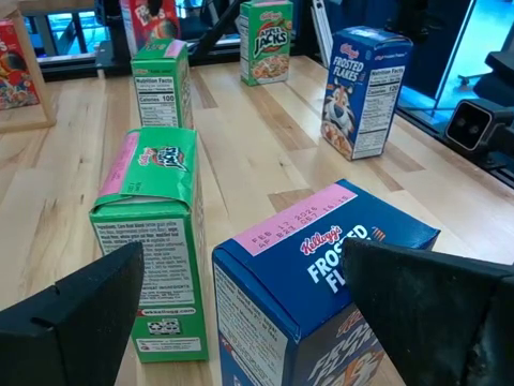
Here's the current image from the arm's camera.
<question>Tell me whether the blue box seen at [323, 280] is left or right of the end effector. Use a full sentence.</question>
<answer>For alignment with the blue box seen at [323, 280], the direction of travel is right.</answer>
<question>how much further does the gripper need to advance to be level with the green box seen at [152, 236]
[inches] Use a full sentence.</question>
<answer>Counting only the direction the gripper points, the green box seen at [152, 236] is ahead of the jaw tips by 1.5 in.</answer>
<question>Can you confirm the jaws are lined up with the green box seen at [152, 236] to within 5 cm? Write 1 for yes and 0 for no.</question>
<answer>1</answer>
